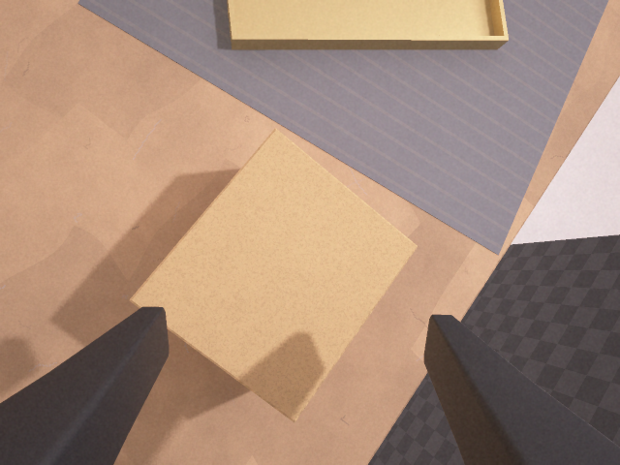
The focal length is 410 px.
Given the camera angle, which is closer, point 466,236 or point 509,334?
point 466,236

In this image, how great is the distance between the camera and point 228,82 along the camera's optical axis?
0.23 meters

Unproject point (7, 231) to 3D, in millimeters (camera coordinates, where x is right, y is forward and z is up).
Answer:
(-145, 197, 1)

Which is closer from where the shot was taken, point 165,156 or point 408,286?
point 165,156

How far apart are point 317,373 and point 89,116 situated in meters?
0.17

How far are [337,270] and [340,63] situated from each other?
137 mm

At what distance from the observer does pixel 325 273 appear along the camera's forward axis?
162mm

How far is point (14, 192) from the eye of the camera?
0.20 meters

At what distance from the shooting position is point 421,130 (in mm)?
247

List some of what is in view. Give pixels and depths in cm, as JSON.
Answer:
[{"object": "box", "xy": [278, 275], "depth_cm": 15.8}]

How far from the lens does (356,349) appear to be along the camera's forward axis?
0.745 feet

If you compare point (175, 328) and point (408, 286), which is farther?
point (408, 286)

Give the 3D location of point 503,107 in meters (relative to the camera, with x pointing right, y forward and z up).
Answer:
(0.122, 0.260, 0.079)

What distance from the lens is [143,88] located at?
0.22 metres

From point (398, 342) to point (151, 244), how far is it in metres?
0.14

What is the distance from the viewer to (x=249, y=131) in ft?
0.74

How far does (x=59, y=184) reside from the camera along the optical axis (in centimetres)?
20.3
